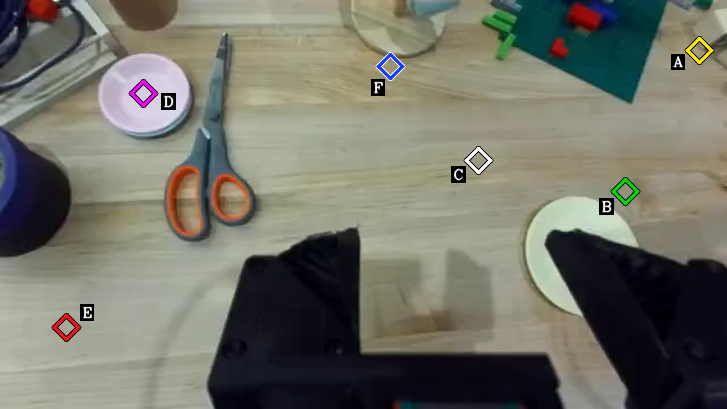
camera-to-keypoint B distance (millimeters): 425
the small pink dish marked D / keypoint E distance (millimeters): 216
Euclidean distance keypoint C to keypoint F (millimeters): 134
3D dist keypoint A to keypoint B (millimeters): 208
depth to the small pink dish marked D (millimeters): 390
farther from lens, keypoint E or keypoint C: keypoint C
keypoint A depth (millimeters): 476
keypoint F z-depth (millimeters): 433
